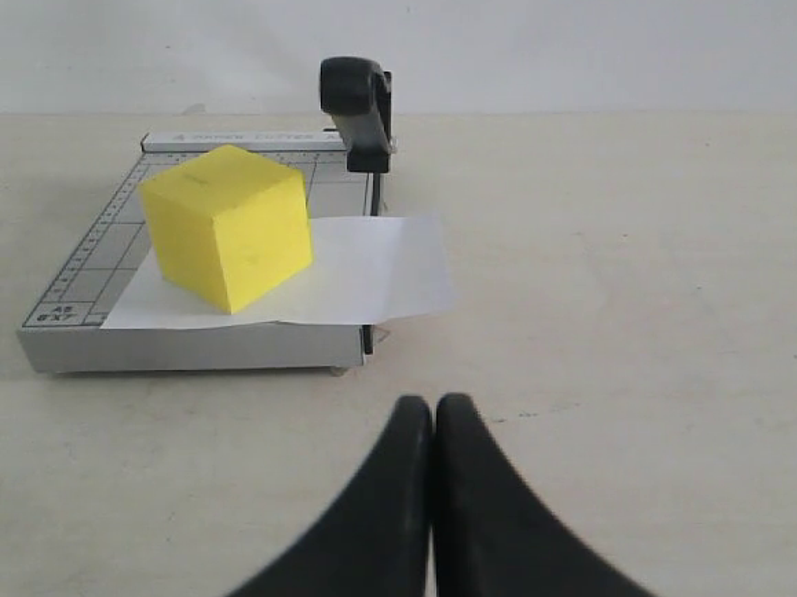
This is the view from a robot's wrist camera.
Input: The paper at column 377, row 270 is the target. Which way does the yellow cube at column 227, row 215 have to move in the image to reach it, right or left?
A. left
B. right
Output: B
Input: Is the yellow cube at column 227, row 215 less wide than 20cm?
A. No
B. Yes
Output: B
